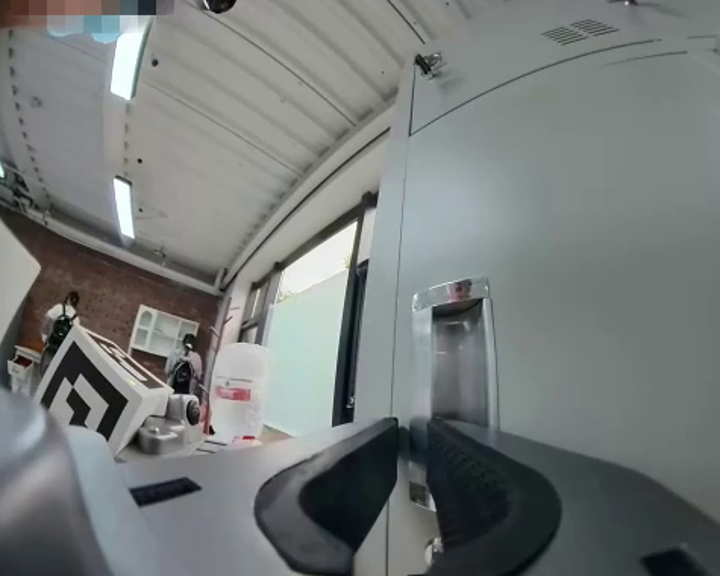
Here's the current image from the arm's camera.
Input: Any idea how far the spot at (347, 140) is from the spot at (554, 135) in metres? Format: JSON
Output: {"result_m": 1.72}
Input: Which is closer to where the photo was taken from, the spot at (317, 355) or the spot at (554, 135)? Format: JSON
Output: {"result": "spot at (554, 135)"}
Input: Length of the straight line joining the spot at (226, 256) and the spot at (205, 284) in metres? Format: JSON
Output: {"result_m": 0.86}
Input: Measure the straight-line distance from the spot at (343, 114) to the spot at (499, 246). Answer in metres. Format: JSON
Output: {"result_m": 1.87}
